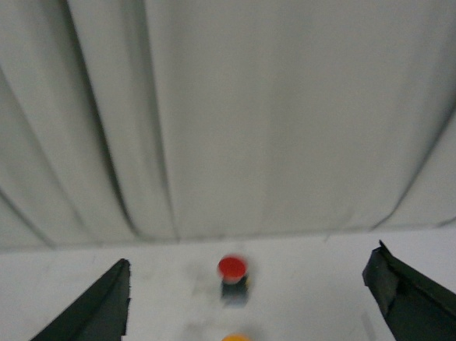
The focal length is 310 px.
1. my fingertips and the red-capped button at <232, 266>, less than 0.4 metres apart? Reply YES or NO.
YES
